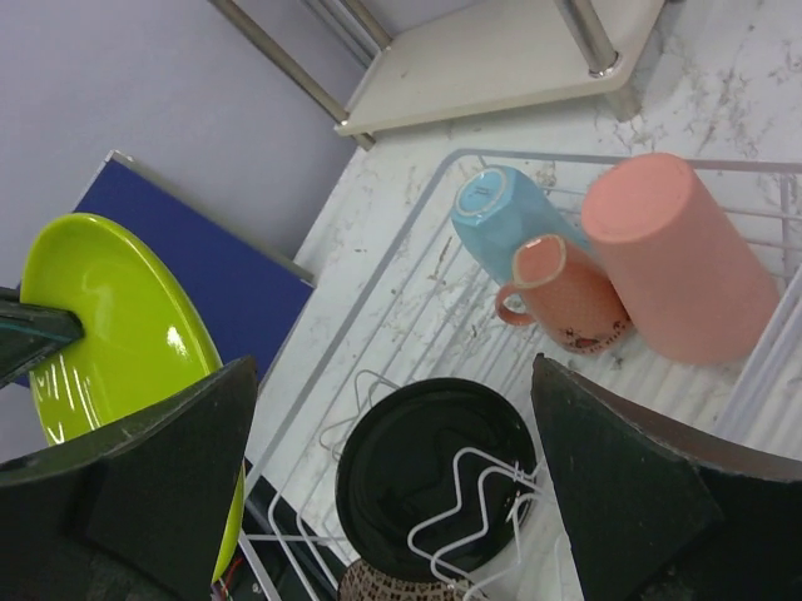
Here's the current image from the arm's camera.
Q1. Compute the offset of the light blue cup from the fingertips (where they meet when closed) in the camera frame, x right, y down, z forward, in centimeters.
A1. (7.7, -8.8, 21.7)

